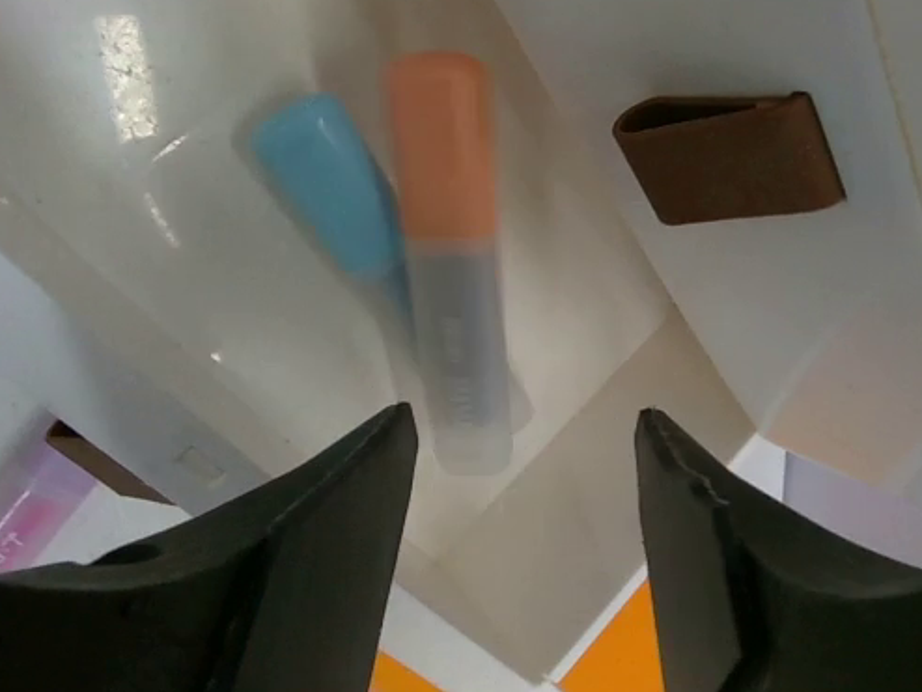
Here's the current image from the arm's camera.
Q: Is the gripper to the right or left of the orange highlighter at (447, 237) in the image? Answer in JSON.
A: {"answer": "right"}
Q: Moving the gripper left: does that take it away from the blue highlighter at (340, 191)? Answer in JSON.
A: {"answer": false}
